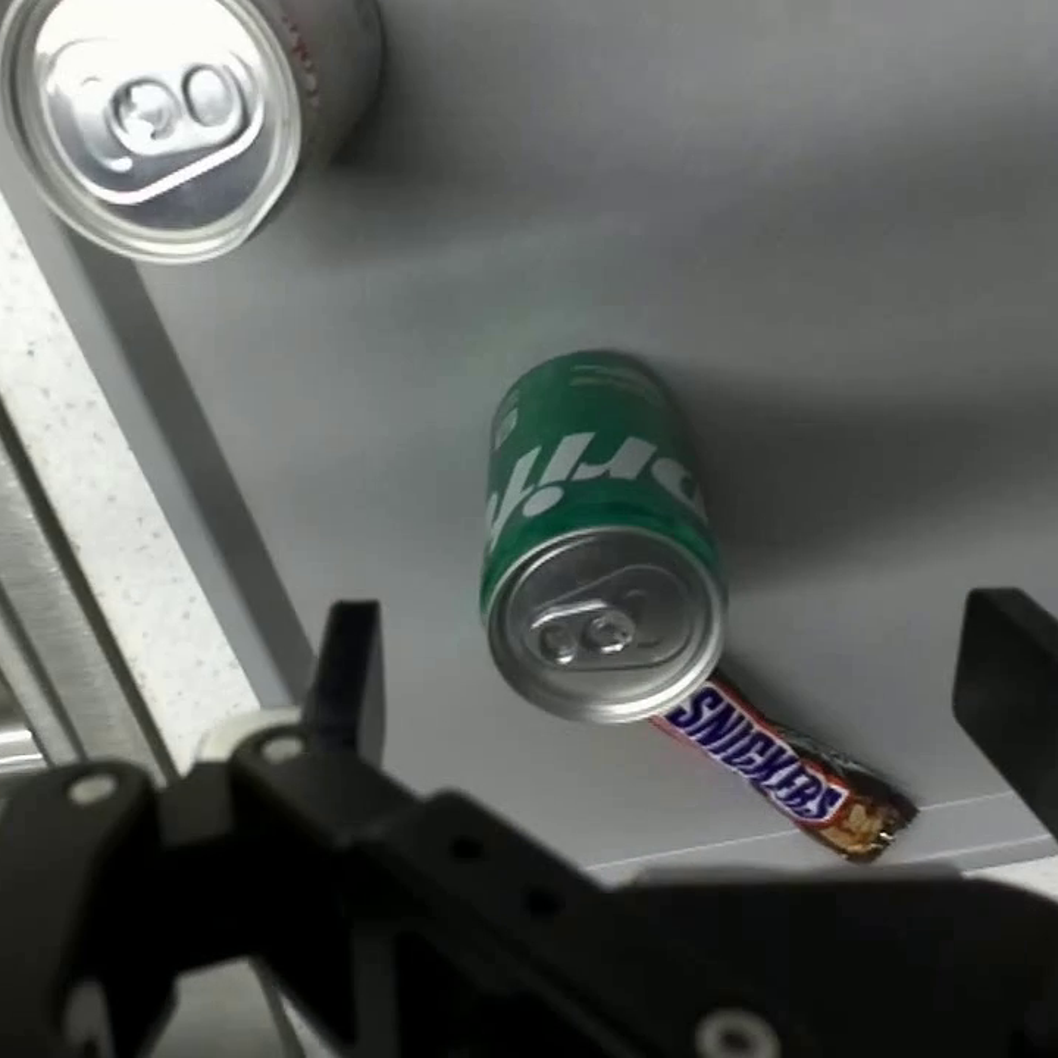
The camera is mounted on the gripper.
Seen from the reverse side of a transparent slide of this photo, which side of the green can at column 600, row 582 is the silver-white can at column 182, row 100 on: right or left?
right
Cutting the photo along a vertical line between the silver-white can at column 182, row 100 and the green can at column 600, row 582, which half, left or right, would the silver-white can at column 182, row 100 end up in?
left
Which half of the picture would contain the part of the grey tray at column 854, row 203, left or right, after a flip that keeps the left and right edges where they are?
right
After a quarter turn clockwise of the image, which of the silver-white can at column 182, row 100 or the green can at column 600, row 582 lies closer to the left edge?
the green can
